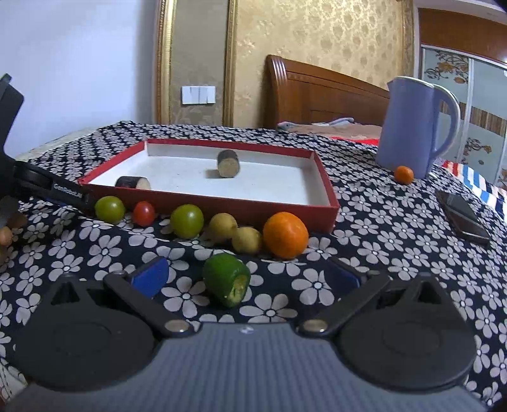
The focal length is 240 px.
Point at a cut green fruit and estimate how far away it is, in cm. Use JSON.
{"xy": [226, 279], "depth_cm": 14.3}
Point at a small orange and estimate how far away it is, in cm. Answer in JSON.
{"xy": [403, 174], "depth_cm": 39.4}
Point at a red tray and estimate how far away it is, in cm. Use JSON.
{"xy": [221, 206], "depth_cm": 23.9}
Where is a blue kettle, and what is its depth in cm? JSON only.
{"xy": [411, 127], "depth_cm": 41.8}
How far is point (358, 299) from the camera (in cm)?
6.7
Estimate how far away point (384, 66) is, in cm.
181.4
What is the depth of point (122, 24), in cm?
77.9
